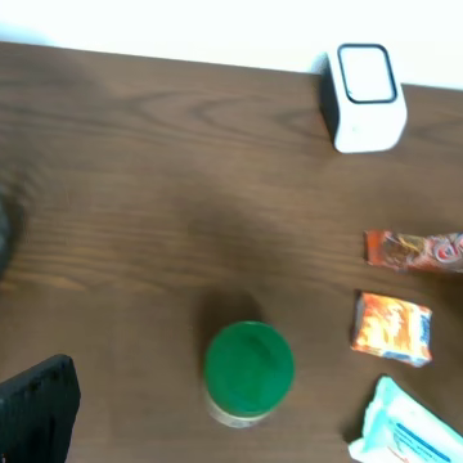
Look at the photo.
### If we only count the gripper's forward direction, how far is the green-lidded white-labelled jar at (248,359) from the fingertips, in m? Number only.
0.161

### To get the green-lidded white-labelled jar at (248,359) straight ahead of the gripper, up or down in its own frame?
down

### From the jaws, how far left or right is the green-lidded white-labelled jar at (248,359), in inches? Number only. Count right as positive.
-0.7

